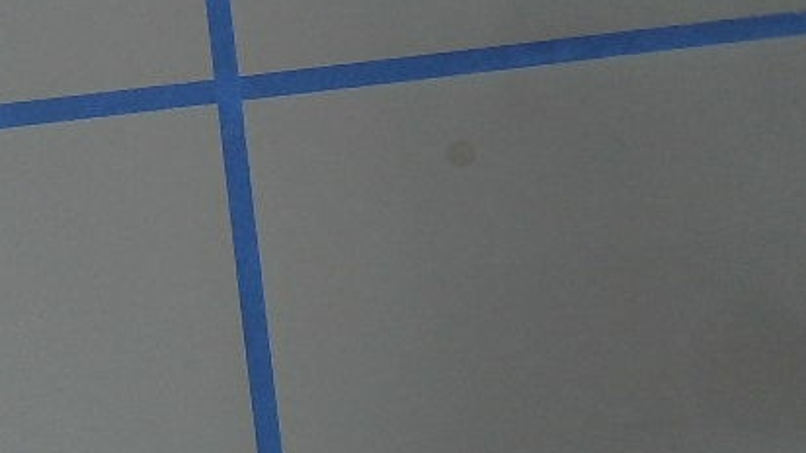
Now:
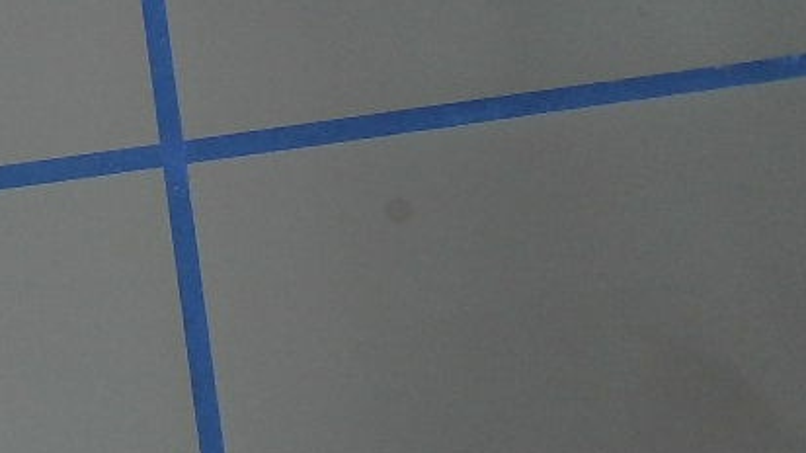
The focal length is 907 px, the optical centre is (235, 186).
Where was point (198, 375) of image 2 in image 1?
[249, 318]
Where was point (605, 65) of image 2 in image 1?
[679, 8]
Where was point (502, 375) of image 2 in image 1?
[562, 326]
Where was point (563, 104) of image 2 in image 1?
[633, 47]
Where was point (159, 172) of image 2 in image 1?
[213, 109]
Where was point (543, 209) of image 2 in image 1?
[610, 156]
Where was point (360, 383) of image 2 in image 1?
[415, 330]
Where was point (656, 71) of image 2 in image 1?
[732, 15]
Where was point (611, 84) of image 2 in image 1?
[685, 28]
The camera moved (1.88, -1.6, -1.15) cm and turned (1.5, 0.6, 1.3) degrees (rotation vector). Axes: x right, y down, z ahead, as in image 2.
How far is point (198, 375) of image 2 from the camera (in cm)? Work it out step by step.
Same point in image 1: (249, 318)
Lens distortion: small
Corrected for the turn = (249, 318) rotated by (-1.5, -0.6, -1.3) degrees = (243, 342)
Disparity in x = 243 − 198 = 45 px
Pixels from centre = 243 − 235 = 8 px
Depth = (focal length × move right − pixels from centre × move ahead) ÷ disparity = (907 × 1.88 − 8 × (-1.15)) ÷ 45 = (1705.16 − (-9.2)) ÷ 45 = 1714.36 ÷ 45 = 38.1 cm
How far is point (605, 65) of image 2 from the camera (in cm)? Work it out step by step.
Same point in image 1: (679, 8)
Lens distortion: small
Corrected for the turn = (679, 8) rotated by (-1.5, -0.6, -1.3) degrees = (661, 24)
Disparity in x = 661 − 605 = 56 px
Pixels from centre = 661 − 235 = 426 px
Depth = (focal length × move right − pixels from centre × move ahead) ÷ disparity = (907 × 1.88 − 426 × (-1.15)) ÷ 56 = (1705.16 − (-489.9)) ÷ 56 = 2195.06 ÷ 56 = 39.2 cm
